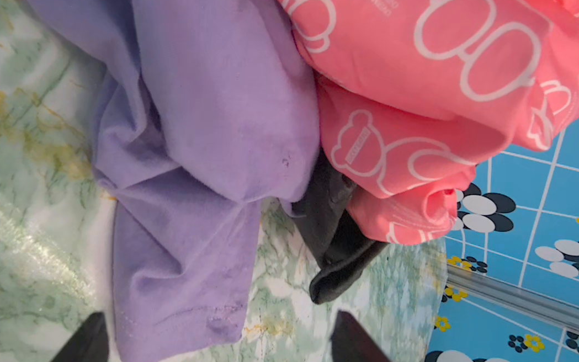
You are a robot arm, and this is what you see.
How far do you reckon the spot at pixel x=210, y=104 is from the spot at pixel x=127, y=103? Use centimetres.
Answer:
Around 3.2cm, point to point.
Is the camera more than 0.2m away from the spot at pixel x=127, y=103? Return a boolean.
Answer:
False
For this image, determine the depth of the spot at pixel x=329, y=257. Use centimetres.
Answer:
The camera is 24.8cm from the spot at pixel x=329, y=257.
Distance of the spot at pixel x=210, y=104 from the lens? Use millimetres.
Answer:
Approximately 140mm.
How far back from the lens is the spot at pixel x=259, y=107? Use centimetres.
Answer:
Roughly 15.8cm.
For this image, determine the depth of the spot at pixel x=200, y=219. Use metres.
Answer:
Close to 0.168m.
